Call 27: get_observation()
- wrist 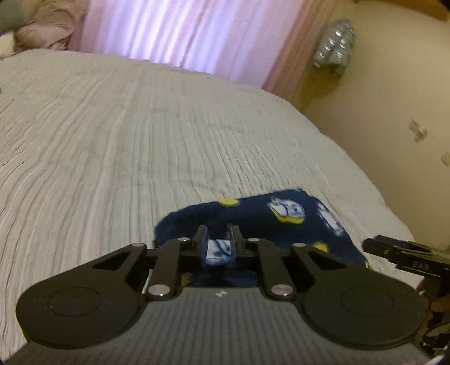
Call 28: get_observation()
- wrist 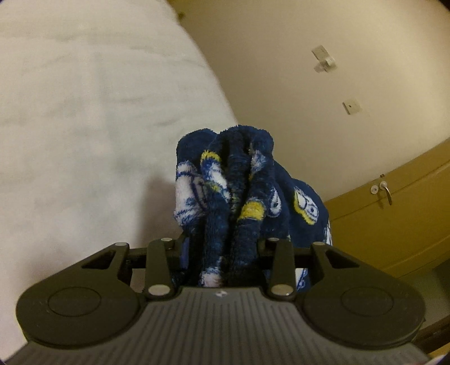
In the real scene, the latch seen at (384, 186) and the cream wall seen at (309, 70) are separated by 91 cm, point to point.
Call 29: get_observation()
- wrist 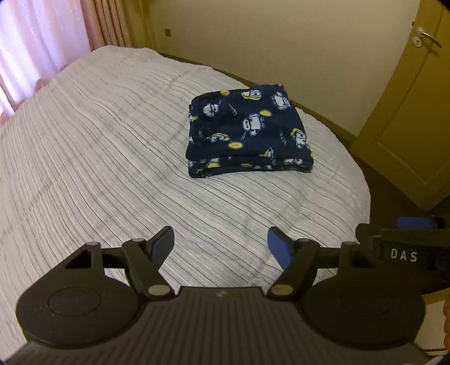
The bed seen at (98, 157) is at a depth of 53 cm.
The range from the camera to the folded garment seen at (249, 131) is 50 cm.
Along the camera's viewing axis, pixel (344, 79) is 108 cm out.
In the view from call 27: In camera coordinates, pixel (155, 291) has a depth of 6 cm.
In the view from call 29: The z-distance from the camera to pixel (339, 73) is 108 cm.
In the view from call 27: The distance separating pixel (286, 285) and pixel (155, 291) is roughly 5 cm.
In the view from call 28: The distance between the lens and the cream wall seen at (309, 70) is 117 cm.
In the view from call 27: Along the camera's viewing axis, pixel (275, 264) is 8 cm out.
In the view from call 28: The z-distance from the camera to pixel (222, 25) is 132 cm.
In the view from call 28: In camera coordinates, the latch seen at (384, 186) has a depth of 105 cm.
